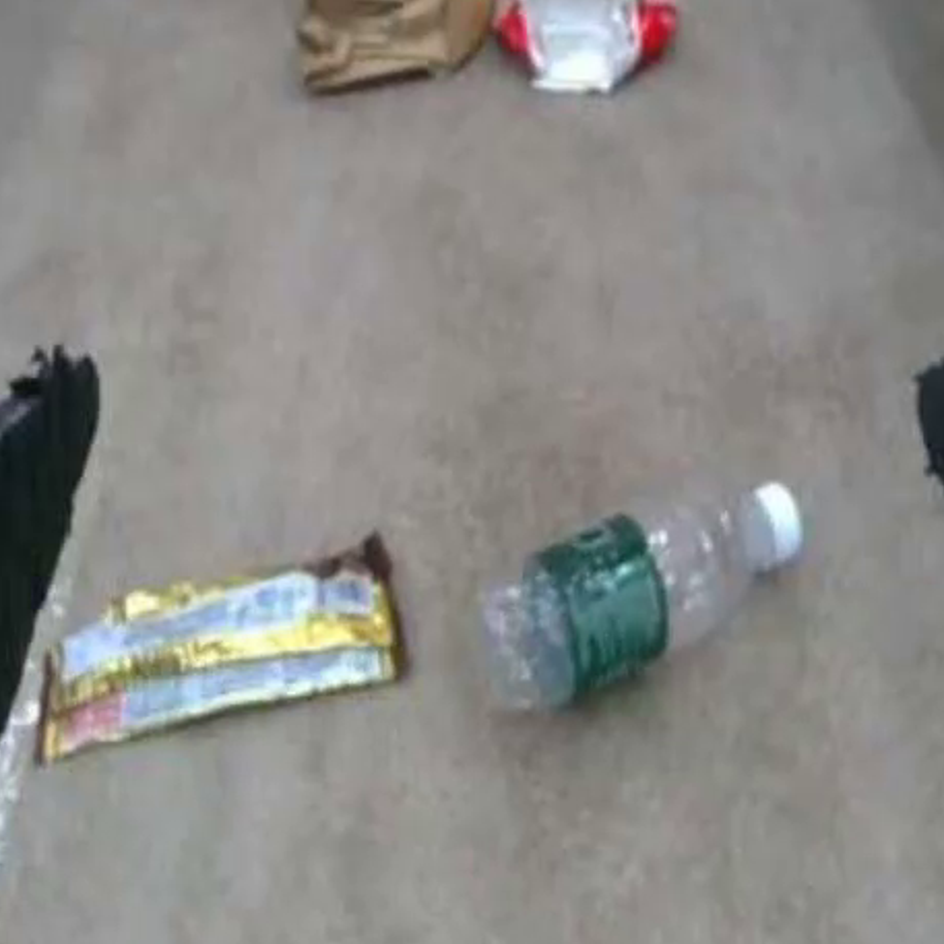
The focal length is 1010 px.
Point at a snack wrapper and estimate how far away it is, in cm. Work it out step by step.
Location: (176, 655)
Endpoints: (45, 687), (392, 605)
Apparent size = √((392 − 45)² + (687 − 605)²) = 357 px
Real size ≈ 19.8 cm
Distance = focal length × real size ÷ apparent size = 1010 × 19.8 ÷ 357 = 56.0 cm
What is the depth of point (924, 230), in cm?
69.5
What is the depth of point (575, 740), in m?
0.512
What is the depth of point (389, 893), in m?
0.478
